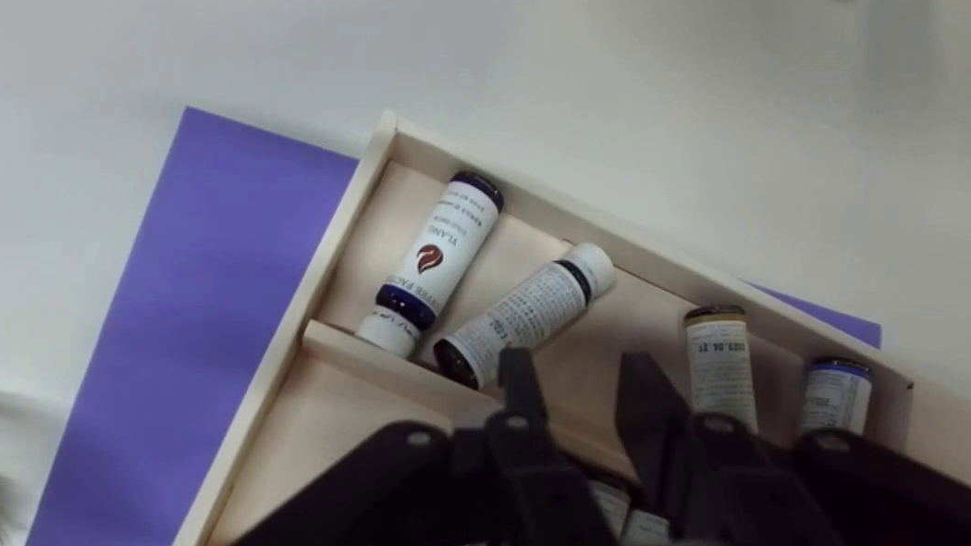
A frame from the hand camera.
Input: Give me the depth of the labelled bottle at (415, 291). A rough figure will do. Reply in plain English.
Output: From where the picture was taken, the labelled bottle at (415, 291) is about 25cm away.
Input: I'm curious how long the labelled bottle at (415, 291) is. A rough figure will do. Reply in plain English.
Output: The length of the labelled bottle at (415, 291) is about 8cm.
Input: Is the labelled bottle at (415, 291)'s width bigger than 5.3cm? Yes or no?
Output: No
